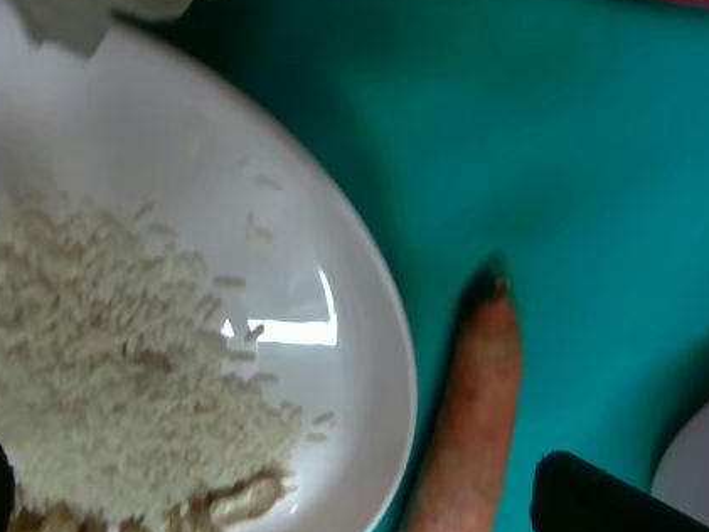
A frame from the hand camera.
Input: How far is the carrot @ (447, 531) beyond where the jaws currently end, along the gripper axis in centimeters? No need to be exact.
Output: I'd say 3 cm.
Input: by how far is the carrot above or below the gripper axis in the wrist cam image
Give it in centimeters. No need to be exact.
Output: Offset is 5 cm down.
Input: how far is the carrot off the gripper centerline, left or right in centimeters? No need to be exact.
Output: 5 cm right, approximately.
